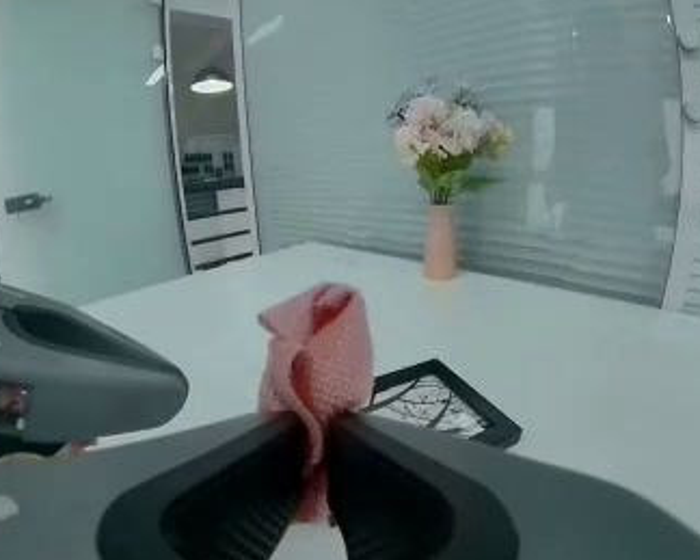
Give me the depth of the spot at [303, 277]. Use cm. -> 60.0 centimeters, roughly.
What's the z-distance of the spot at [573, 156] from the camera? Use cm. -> It's 43.5 centimeters away.
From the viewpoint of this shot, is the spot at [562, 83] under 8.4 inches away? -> no
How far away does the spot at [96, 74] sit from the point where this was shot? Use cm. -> It's about 122.4 centimeters away.
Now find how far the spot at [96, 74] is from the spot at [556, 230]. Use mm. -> Looks like 2081 millimeters.
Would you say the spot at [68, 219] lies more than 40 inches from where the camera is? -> yes
